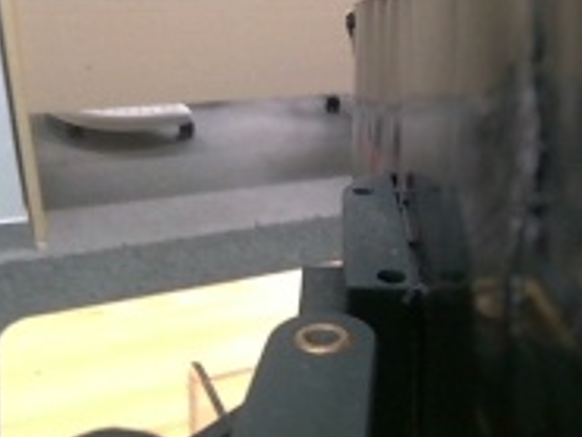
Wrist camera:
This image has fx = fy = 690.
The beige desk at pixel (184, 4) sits 149 cm from the camera.
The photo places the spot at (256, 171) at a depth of 203 cm.
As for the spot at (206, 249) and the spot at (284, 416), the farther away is the spot at (206, 249).
